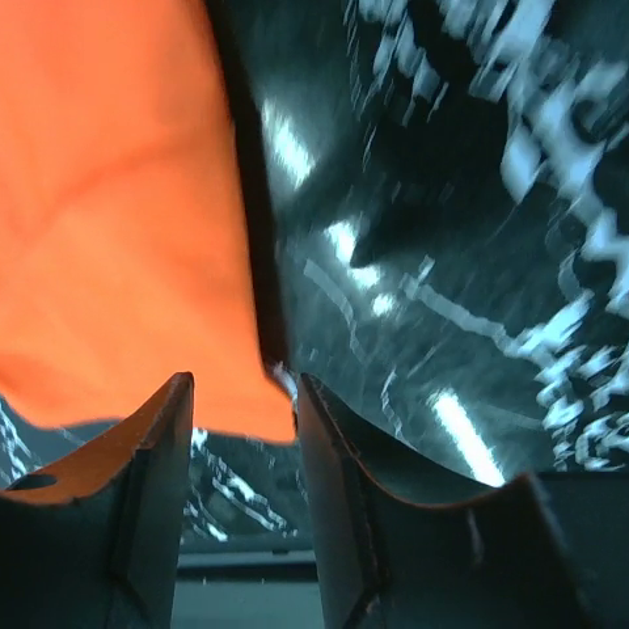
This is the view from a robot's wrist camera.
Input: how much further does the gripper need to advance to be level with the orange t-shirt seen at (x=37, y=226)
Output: 7 centimeters.
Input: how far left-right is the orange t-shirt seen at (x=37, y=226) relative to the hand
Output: 8 centimeters to the left.
